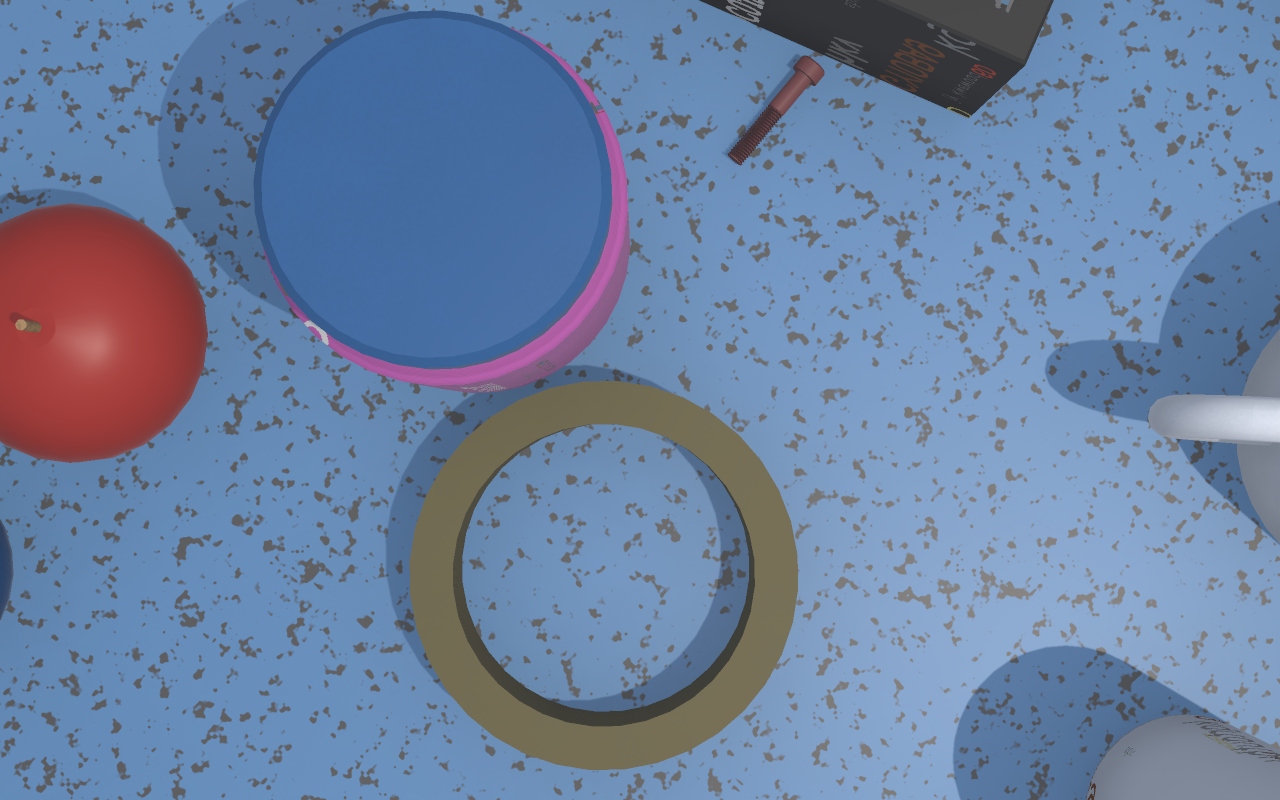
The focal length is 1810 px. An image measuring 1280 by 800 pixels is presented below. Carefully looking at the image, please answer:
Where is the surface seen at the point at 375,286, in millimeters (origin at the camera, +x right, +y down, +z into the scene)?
(-54, -23, 367)

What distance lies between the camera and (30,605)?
0.478 metres

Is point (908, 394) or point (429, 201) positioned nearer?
point (429, 201)

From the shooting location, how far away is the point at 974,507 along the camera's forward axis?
479 mm

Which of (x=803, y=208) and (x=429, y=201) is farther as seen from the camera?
(x=803, y=208)

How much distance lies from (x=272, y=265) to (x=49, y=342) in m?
0.082

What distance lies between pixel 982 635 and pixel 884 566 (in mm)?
32

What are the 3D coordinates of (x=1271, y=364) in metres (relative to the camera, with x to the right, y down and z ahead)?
(0.162, -0.009, 0.466)

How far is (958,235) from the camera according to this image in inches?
18.89

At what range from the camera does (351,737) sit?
18.81 inches

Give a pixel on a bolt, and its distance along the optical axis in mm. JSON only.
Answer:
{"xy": [778, 107], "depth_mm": 474}

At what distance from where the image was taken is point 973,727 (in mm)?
478

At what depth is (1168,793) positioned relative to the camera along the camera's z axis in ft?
1.374

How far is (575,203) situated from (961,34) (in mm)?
104

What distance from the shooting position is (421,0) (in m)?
0.481

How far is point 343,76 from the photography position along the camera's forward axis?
367mm

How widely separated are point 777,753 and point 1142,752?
9.3cm

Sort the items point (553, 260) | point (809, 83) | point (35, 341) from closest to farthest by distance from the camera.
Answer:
point (553, 260), point (35, 341), point (809, 83)
